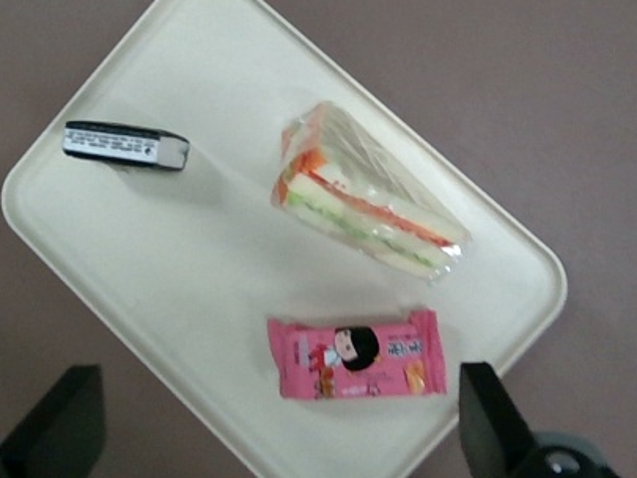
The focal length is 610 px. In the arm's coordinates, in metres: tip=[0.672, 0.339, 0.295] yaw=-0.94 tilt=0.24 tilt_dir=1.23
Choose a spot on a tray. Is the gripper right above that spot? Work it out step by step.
Tray: at (183, 258)
Going straight down, the gripper lands at: (370, 258)
Offset right in the image ≈ -0.145 m
Offset up in the image ≈ 0.000 m
Image right, in the arm's axes = (cos(yaw), sin(yaw)) = (cos(-0.94), sin(-0.94)) = (0.590, -0.808)
Image up, in the arm's axes = (-sin(yaw), cos(yaw)) = (0.808, 0.590)
Move = offset right × image right + offset up × image up = -0.145 × (0.590, -0.808) + 0.000 × (0.808, 0.590) = (-0.086, 0.117) m
Goal = tip + move = (0.672, 0.339) + (-0.086, 0.117) = (0.586, 0.456) m
Distance to move = √((-0.086)² + 0.117²) = 0.145 m
Lined up (within 0.02 m)? 0.145 ≥ 0.02, so no
